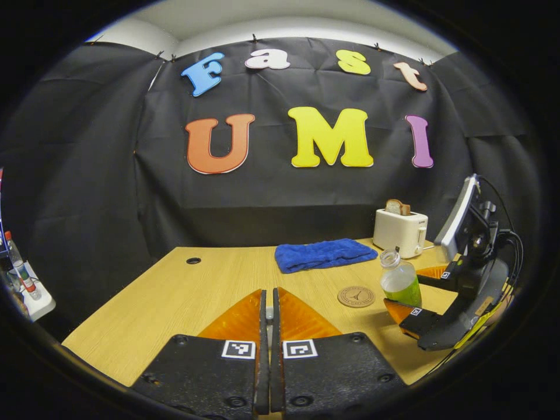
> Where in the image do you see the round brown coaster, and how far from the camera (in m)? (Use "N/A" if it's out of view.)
column 356, row 297, 0.345 metres
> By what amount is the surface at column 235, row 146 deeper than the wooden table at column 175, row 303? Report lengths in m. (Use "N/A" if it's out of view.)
0.358 metres.
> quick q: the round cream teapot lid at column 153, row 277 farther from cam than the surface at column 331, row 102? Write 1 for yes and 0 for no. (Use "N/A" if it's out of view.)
N/A
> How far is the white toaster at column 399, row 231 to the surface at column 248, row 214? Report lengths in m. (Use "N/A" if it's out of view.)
0.537 metres.
